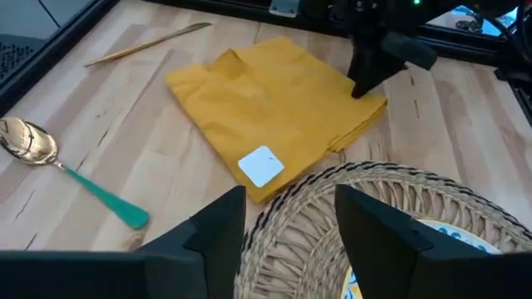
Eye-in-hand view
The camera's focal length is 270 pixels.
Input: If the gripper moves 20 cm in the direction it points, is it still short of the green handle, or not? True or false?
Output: false
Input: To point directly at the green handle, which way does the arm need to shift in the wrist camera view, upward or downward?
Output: down
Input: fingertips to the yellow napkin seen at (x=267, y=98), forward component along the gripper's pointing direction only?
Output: about 28.5 cm
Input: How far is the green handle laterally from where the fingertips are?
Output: 15.4 cm to the left
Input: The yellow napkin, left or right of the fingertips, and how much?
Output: 1.3 cm to the left
